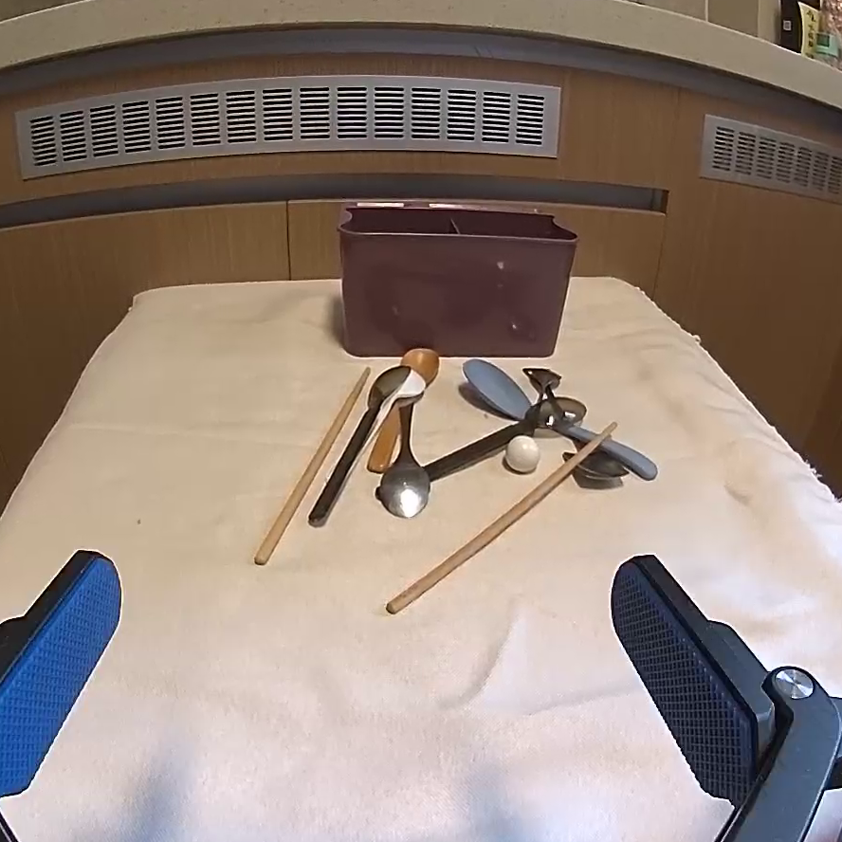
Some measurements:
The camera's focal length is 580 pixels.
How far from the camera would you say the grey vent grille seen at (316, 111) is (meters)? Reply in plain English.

Estimated at 0.544 metres.

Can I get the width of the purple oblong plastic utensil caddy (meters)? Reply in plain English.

About 0.179 metres across.

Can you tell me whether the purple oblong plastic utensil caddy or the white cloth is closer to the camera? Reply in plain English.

the white cloth

